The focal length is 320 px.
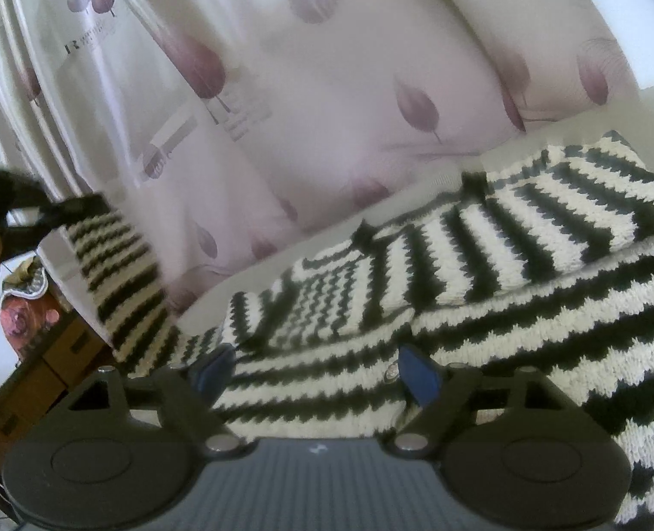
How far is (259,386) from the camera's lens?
24.6 centimetres

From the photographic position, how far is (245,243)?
65.2 cm

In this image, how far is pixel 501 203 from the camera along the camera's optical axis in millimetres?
256

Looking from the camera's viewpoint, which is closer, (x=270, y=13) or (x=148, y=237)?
(x=270, y=13)

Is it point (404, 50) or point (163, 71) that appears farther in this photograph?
point (163, 71)

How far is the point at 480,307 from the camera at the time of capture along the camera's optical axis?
17.9cm

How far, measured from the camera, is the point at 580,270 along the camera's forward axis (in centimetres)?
14.3

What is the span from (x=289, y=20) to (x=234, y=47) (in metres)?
0.095

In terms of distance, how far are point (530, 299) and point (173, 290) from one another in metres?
0.763

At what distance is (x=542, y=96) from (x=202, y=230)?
2.258 feet

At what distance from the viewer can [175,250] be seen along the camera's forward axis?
69.2 cm

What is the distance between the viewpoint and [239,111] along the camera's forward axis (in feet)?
1.447

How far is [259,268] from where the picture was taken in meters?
0.608

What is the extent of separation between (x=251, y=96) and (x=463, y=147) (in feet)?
1.087

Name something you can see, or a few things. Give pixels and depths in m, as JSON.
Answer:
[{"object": "black-and-white striped knit sweater", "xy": [472, 295], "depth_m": 0.185}]

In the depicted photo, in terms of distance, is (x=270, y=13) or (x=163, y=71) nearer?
(x=270, y=13)

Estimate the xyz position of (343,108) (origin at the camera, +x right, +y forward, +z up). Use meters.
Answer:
(0.026, 0.447, 0.239)

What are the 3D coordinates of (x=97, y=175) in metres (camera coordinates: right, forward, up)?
(-0.525, 0.582, 0.213)
